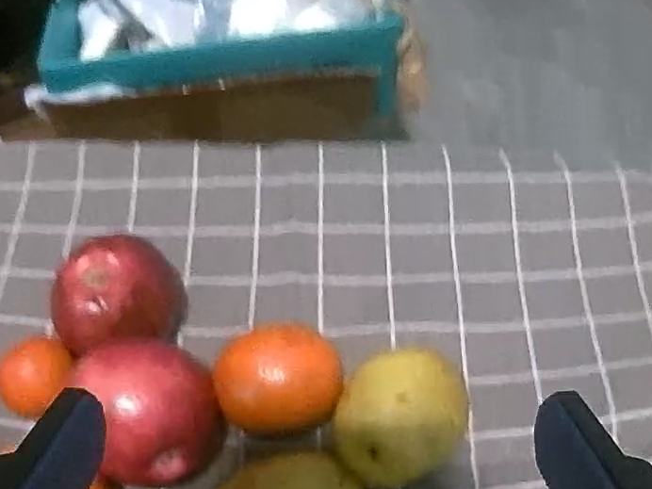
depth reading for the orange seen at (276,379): 255 mm.
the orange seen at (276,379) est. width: 59 mm.
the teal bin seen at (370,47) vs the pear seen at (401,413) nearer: The pear.
